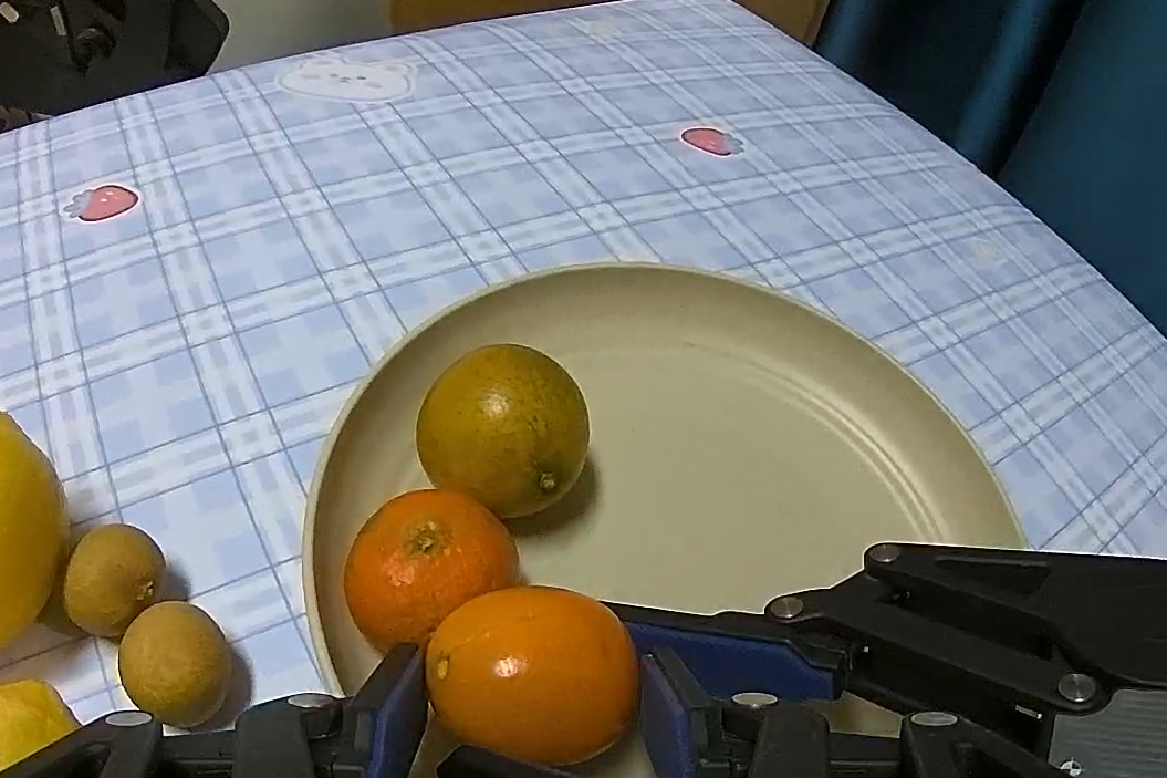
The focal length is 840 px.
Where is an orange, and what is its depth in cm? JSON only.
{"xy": [429, 552], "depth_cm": 17.2}
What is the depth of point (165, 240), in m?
0.27
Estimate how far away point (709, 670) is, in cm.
15.9
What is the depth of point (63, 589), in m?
0.19
